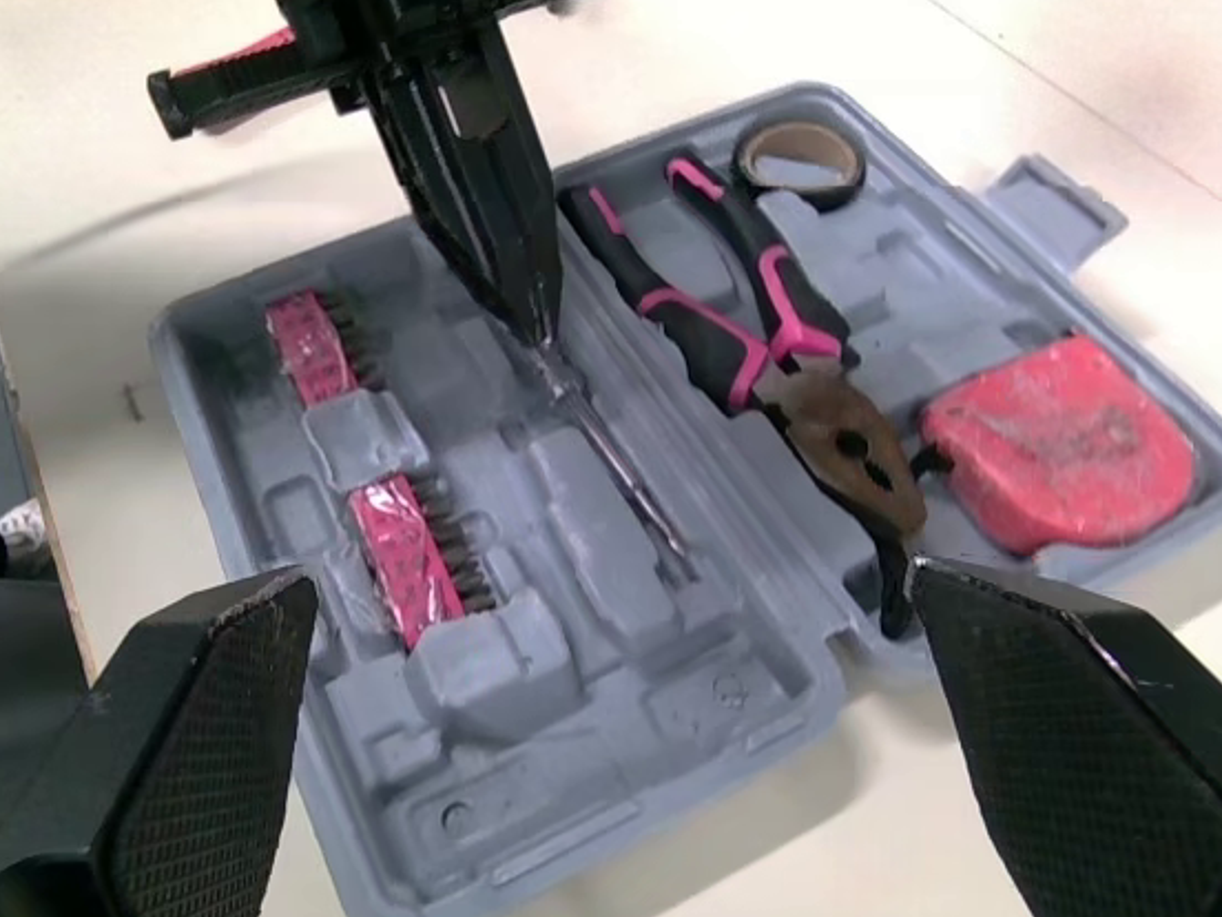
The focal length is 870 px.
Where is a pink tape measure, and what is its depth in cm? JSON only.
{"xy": [1054, 444], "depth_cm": 21.9}
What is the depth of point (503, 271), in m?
0.209
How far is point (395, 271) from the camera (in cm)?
27.5
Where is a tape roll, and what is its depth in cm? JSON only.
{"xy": [798, 156], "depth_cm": 29.6}
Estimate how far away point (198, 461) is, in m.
0.237
